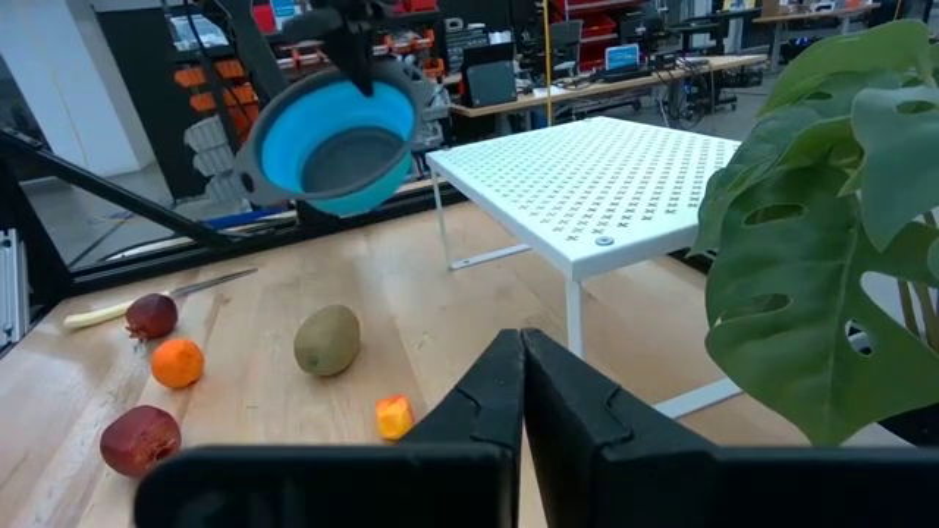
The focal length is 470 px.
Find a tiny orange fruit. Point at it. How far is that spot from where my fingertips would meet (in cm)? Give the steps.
Where the fingertips would meet: pixel (517, 346), depth: about 10.9 cm
Tiny orange fruit: pixel (178, 361), depth: about 41.0 cm
Ahead = object depth - fingertip depth = 41.0 - 10.9 = 30.1 cm
Right of the fingertips: about -26.7 cm
Down from the fingertips: about 6.5 cm
Straight-line distance = sqrt(ahead^2 + right^2 + down^2) = sqrt(30.1^2 + (-26.7)^2 + 6.5^2) = 40.8 cm
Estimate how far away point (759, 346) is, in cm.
15.7
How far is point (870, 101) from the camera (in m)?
0.132
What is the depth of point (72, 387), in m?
0.444
